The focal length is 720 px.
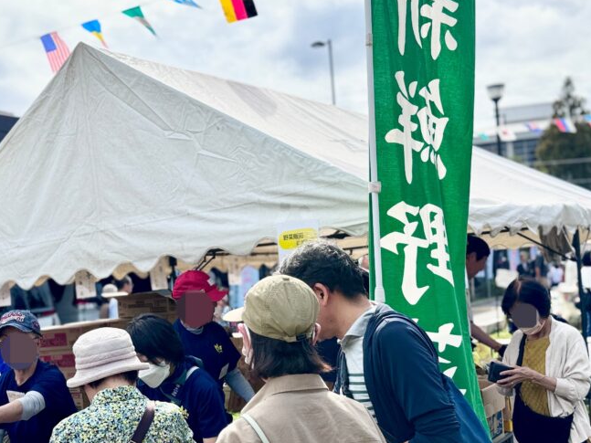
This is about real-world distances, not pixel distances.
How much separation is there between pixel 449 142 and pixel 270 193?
114 centimetres

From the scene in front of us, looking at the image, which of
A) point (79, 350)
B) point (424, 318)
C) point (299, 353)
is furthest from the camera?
point (424, 318)

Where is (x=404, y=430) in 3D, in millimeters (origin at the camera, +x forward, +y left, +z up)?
(2261, -341, -662)

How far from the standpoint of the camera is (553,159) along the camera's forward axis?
1503 inches

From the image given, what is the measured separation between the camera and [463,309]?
3243 millimetres

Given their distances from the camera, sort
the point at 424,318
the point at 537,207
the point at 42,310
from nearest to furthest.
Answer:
the point at 424,318
the point at 537,207
the point at 42,310

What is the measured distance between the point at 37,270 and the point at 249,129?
1.66 metres

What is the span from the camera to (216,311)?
15.4 feet

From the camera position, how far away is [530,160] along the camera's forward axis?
1835 inches

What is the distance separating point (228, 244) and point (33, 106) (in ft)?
7.16

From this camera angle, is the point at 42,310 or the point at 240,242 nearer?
the point at 240,242

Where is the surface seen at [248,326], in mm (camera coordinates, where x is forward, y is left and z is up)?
(1920, 129, -284)

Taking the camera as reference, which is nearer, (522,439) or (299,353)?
(299,353)

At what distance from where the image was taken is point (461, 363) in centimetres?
310

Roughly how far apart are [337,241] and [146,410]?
515 cm

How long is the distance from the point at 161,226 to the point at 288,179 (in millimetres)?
832

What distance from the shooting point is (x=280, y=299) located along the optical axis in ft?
6.27

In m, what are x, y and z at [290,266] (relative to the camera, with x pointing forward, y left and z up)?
(2.34, 0.02, -0.15)

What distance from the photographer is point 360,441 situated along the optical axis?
1.87 meters

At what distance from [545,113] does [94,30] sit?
50408mm

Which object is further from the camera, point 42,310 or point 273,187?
point 42,310

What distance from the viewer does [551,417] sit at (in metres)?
3.93

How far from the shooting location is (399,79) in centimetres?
327
